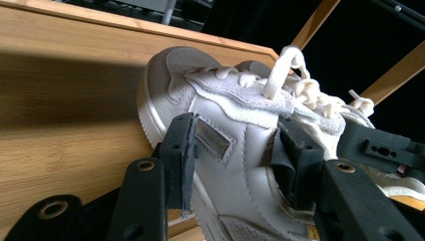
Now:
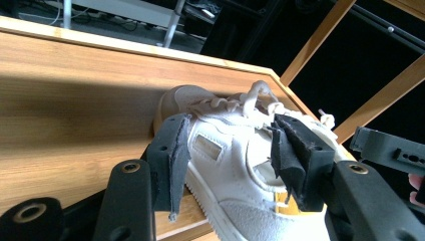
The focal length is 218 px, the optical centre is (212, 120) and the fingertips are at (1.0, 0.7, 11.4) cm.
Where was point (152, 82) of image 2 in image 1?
[137, 59]
